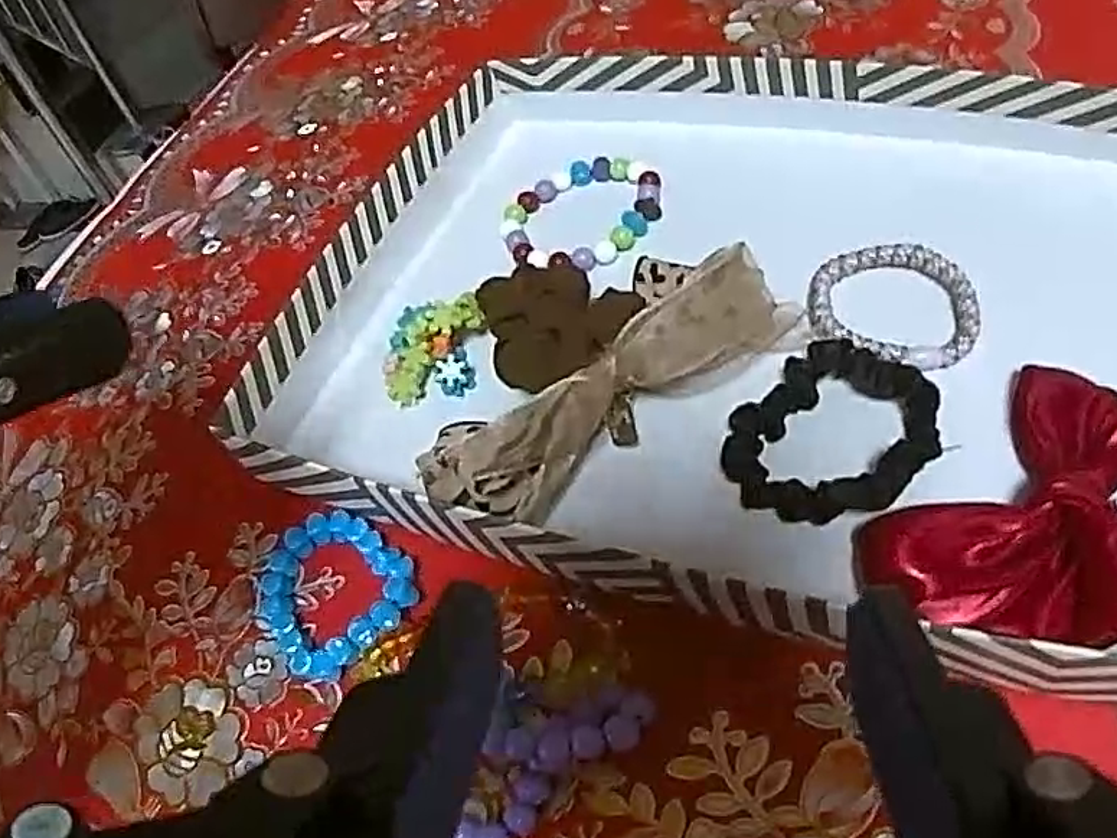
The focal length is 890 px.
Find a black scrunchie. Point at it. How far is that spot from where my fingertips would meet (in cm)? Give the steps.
Where the fingertips would meet: at (672, 622), depth ≈ 12.9 cm
Black scrunchie: at (877, 377), depth ≈ 27.1 cm
Forward = object depth - fingertip depth = 27.1 - 12.9 = 14.2 cm
Right of the fingertips ≈ 6.5 cm
Down from the fingertips ≈ -3.7 cm
Total distance = √(forward² + right² + down²) = √(14.2² + 6.5² + (-3.7)²) = 16.0 cm
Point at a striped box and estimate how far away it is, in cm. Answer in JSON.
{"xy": [804, 78], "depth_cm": 34.8}
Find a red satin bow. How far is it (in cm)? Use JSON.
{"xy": [1052, 566], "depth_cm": 20.7}
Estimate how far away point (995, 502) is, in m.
0.243
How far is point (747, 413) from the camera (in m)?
0.274
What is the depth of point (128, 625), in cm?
28.7
